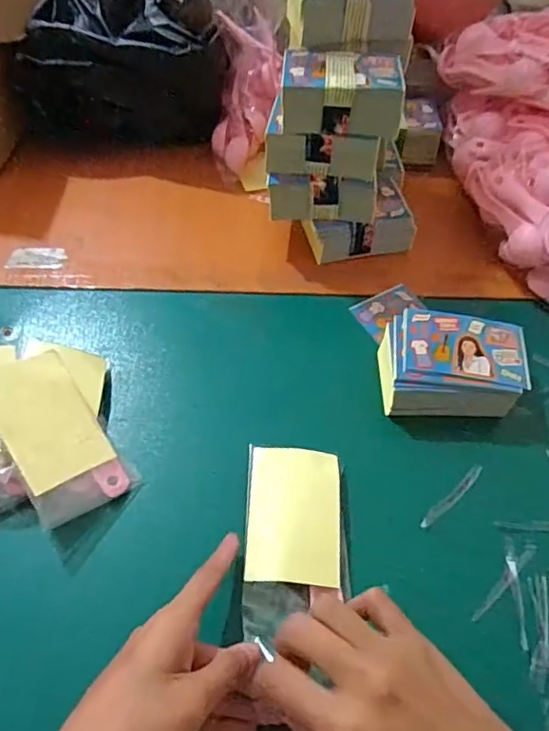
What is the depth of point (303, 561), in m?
0.360
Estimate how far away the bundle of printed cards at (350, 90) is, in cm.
44.6
